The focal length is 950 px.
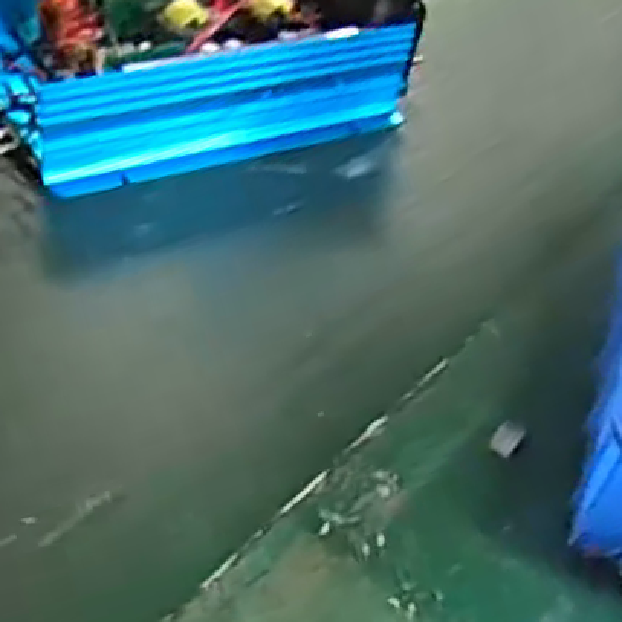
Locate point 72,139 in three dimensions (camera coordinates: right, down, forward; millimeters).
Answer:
(-156, -111, 622)

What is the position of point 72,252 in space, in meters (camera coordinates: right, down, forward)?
(-0.153, -0.037, 0.606)

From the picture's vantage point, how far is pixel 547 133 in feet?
8.836

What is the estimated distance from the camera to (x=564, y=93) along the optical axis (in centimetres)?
259.7

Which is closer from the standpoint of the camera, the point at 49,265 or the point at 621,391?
the point at 621,391

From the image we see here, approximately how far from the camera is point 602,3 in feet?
7.913

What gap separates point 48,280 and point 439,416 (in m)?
0.263

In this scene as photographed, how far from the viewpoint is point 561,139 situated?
8.792ft

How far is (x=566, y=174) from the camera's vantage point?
2.746 m

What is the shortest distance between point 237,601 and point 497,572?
0.122 metres

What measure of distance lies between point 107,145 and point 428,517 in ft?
1.103

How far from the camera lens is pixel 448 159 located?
2804 mm

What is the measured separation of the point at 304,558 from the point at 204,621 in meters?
0.058

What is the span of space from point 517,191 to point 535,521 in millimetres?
2434

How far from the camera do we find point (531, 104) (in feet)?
8.682

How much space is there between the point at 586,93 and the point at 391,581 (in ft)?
7.778

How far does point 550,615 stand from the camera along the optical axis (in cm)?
42.0

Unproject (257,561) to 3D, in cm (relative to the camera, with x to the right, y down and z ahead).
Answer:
(-2.4, 11.1, 41.3)

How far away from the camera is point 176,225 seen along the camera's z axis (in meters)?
0.627

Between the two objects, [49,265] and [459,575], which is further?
[49,265]
